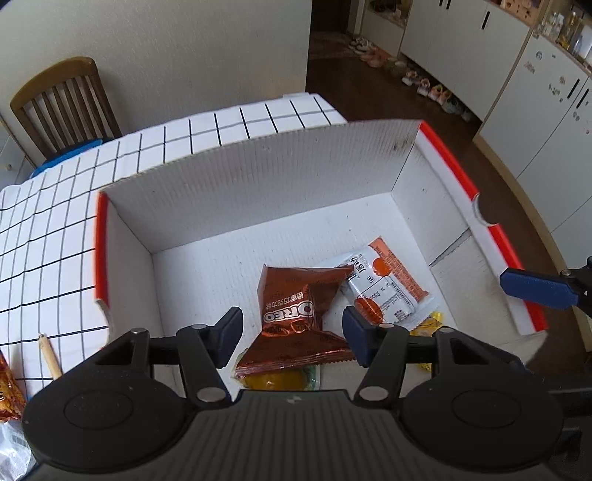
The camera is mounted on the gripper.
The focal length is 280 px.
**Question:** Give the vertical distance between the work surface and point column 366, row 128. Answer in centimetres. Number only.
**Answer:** 9.7

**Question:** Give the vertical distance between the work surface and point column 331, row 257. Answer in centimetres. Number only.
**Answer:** 0.0

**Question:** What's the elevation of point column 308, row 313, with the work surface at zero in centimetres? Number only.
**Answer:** 6.0

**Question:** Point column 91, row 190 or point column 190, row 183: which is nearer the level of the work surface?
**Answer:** point column 91, row 190

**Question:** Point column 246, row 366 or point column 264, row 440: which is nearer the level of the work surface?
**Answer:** point column 246, row 366

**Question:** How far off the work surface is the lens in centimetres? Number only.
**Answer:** 23.4

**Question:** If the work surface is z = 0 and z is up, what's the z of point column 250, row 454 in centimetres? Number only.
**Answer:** 18.1

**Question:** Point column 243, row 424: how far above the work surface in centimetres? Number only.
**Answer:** 17.5

